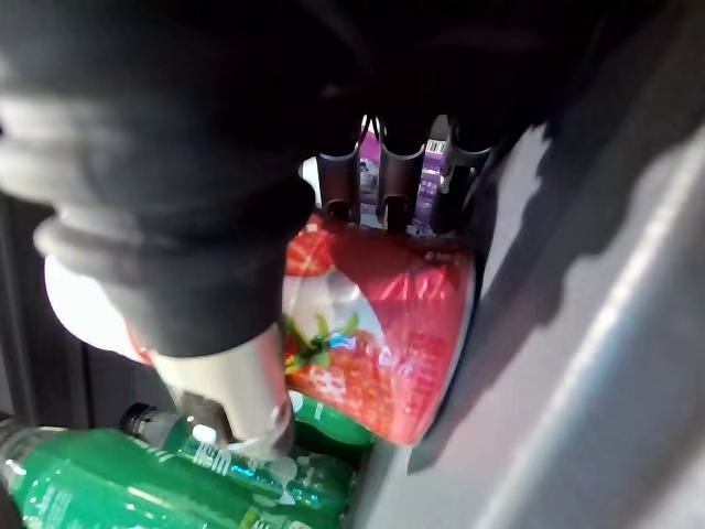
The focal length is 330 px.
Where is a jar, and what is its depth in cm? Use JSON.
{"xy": [384, 320], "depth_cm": 8.7}
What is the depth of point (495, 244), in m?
0.088
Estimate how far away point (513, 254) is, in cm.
7.4
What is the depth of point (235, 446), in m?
0.086
